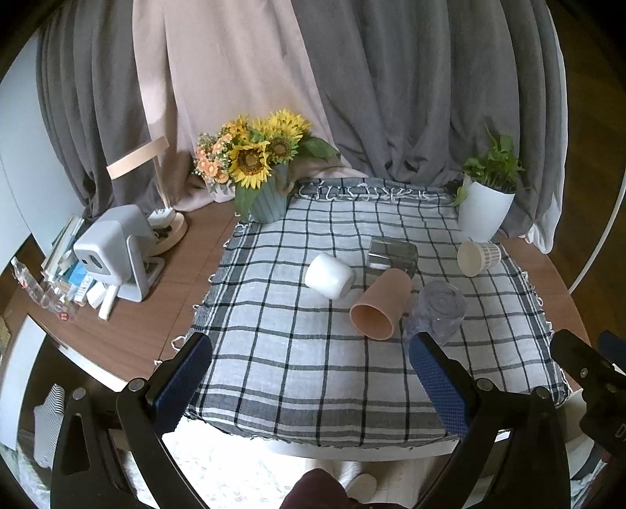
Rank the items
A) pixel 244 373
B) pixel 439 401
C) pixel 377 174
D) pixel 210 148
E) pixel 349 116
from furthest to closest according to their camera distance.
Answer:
1. pixel 377 174
2. pixel 349 116
3. pixel 210 148
4. pixel 244 373
5. pixel 439 401

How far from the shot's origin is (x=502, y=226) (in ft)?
1.700

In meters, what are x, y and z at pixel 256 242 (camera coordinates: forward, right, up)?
(0.558, -0.127, 0.056)

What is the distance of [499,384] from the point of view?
10.25 inches

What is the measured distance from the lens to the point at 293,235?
0.564 metres

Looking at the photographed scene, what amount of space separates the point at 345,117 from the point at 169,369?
2.142 feet

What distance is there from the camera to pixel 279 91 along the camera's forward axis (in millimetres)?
482

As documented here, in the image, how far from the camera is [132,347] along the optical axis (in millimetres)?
367

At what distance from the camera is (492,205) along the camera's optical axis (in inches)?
16.36

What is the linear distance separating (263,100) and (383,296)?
0.555 meters

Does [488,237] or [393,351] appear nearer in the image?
[393,351]

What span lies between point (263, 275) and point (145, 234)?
0.289 meters

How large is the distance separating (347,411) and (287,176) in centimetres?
49.7

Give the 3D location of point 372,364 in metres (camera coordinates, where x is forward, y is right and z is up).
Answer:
(0.330, 0.093, -0.147)

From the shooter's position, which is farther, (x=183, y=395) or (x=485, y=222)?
(x=485, y=222)

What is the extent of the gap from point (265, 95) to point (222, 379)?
64.1 centimetres

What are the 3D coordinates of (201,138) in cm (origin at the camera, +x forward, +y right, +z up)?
(39.8, -21.8, 25.7)

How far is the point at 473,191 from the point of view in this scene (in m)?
0.436

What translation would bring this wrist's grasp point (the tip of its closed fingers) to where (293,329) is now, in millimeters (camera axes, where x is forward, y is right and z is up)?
(256, -27, -69)

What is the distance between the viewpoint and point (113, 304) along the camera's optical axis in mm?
443

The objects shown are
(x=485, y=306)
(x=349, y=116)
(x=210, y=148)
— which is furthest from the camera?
(x=349, y=116)

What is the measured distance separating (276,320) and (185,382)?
1.072 ft

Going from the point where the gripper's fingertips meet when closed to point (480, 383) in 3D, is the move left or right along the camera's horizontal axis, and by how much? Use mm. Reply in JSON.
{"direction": "right", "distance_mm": 61}

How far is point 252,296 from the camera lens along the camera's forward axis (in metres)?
0.441

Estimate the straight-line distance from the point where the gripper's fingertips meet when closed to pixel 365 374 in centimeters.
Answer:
24.0

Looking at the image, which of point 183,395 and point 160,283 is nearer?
point 183,395

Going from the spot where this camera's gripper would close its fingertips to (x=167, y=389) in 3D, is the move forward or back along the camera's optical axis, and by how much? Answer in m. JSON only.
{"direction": "back", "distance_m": 0.065}
